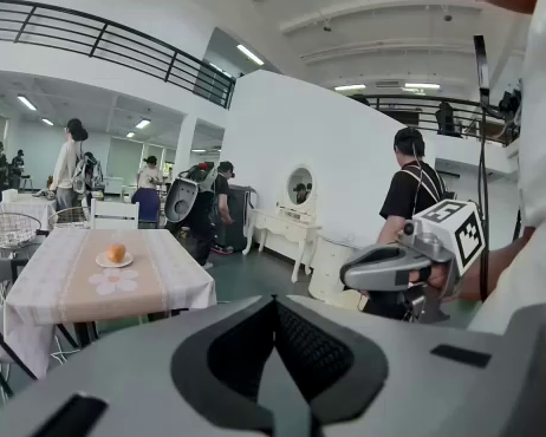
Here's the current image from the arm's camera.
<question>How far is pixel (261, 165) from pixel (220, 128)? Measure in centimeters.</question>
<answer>172.1cm</answer>
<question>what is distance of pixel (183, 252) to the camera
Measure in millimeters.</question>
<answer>856mm</answer>
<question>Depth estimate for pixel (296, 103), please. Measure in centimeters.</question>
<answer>274.3cm</answer>
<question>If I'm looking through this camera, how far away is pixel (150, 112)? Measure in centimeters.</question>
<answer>350.0cm</answer>
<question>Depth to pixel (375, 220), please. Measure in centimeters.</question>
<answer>209.7cm</answer>
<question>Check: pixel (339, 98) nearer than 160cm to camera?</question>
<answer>no</answer>
